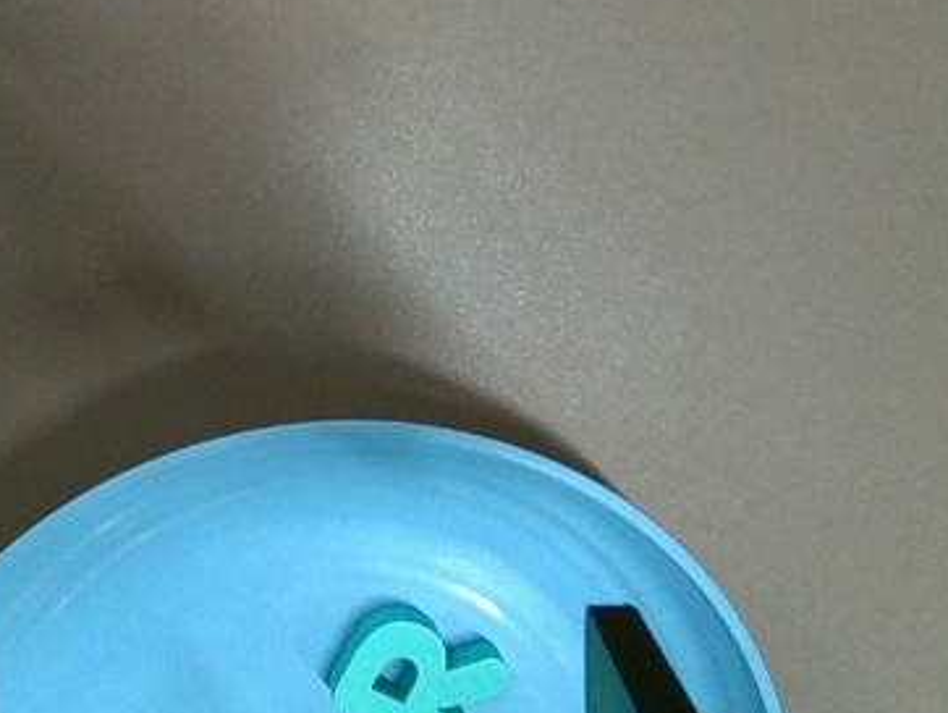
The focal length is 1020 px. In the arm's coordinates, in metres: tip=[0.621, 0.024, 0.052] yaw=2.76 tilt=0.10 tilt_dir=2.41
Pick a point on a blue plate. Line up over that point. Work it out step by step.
Blue plate: pixel (174, 617)
Spot straight below the gripper: (281, 508)
Offset right in the image: about -0.024 m
Offset up in the image: about -0.025 m
Image right, in the arm's axes = (cos(yaw), sin(yaw)) = (cos(2.76), sin(2.76)) = (-0.928, 0.372)
Image up, in the arm's axes = (-sin(yaw), cos(yaw)) = (-0.372, -0.928)
Move = offset right * image right + offset up * image up = -0.024 * (-0.928, 0.372) + (-0.025) * (-0.372, -0.928) = (0.032, 0.014) m
Goal = tip + move = (0.621, 0.024) + (0.032, 0.014) = (0.653, 0.038) m
Length of the move = sqrt(0.032^2 + 0.014^2) = 0.035 m
Lined up already (within 0.02 m)? 0.035 >= 0.02, so no
